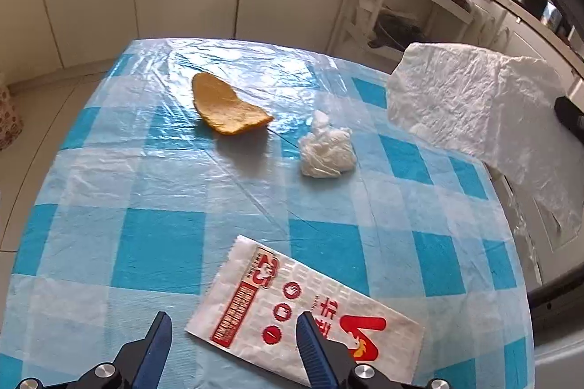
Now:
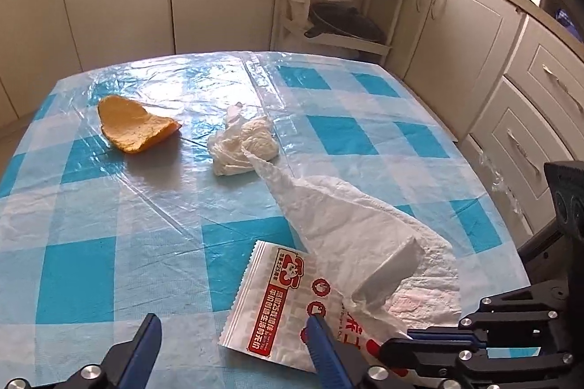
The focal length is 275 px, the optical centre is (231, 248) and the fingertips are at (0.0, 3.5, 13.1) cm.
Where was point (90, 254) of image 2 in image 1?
[177, 225]
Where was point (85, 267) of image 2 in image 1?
[171, 237]
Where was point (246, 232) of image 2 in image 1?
[326, 232]
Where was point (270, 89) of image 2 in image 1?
[348, 100]
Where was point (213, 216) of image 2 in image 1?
[299, 212]
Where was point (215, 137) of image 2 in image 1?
[306, 138]
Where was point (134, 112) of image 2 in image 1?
[225, 93]
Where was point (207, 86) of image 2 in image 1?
[291, 83]
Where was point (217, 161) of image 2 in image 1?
[306, 162]
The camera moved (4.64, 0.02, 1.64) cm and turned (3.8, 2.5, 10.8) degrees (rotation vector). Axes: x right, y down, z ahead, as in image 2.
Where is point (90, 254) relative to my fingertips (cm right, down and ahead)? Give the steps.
In image 1: (177, 225)
Lens distortion: too large to triangulate
Depth ~ 15.8 cm
Right of the camera ~ -9.0 cm
Down from the camera ~ 0.4 cm
Offset = (right, down, depth) - fingertips = (-9.0, 0.4, 15.8) - (0.0, 3.5, 13.1) = (-9.0, -3.1, 2.7) cm
Is that point where the fingertips would close? no
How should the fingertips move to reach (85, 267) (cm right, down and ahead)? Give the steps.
In image 1: (171, 237)
Lens distortion: too large to triangulate
Depth ~ 15.3 cm
Right of the camera ~ -9.1 cm
Down from the camera ~ 1.2 cm
Offset = (right, down, depth) - fingertips = (-9.1, 1.2, 15.3) - (0.0, 3.5, 13.1) = (-9.1, -2.3, 2.2) cm
Is that point where the fingertips would close? no
